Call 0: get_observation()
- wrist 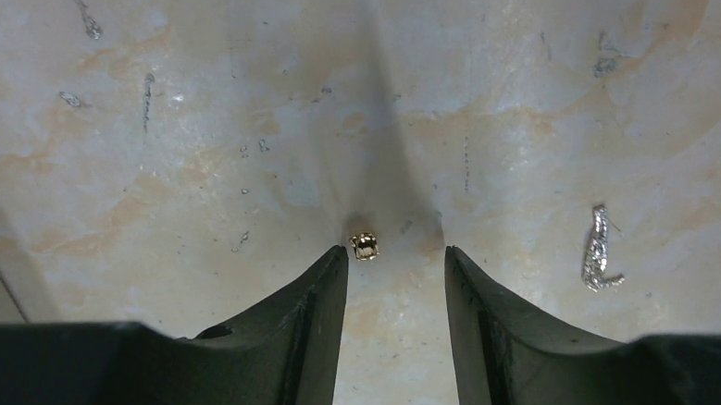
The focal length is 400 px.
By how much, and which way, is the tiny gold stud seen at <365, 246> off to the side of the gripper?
left: 0.010 metres
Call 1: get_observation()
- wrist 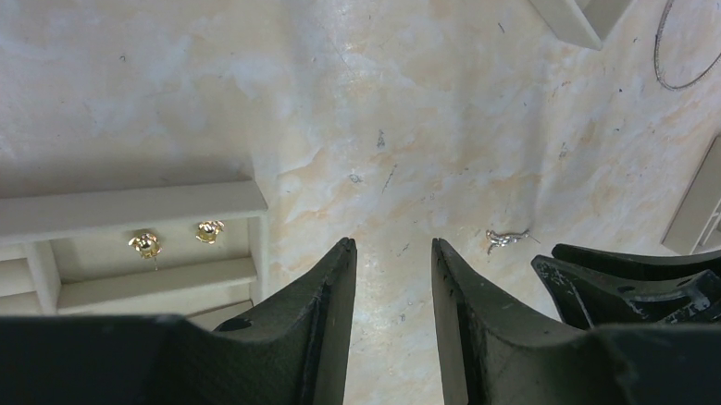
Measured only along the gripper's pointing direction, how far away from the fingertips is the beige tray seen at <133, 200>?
0.021 metres
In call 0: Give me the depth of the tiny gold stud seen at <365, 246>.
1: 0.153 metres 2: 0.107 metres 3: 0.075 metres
1
